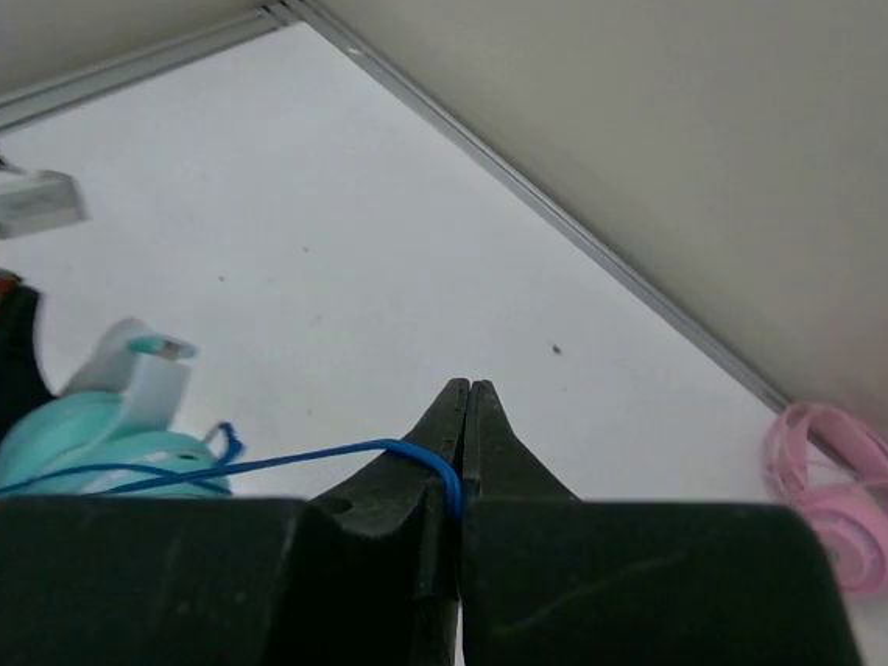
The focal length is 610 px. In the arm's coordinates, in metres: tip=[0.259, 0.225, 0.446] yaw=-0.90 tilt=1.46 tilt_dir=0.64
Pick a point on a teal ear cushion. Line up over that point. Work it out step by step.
Teal ear cushion: at (69, 420)
Going straight down, the gripper lands at: (344, 618)
Gap right in the picture ≈ -0.161 m
Gap up in the picture ≈ 0.058 m
Picture right, in the arm's axes = (cos(yaw), sin(yaw)) = (cos(-0.90), sin(-0.90)) = (0.622, -0.783)
Picture up, in the arm's axes = (-sin(yaw), cos(yaw)) = (0.783, 0.622)
Move = gap right · picture right + gap up · picture up = -0.161 · (0.622, -0.783) + 0.058 · (0.783, 0.622) = (-0.055, 0.162) m
New position = tip + move = (0.259, 0.225) + (-0.055, 0.162) = (0.204, 0.387) m
Distance to move = √((-0.055)² + 0.162²) = 0.171 m
Already lined up (within 0.02 m)? 0.171 ≥ 0.02, so no
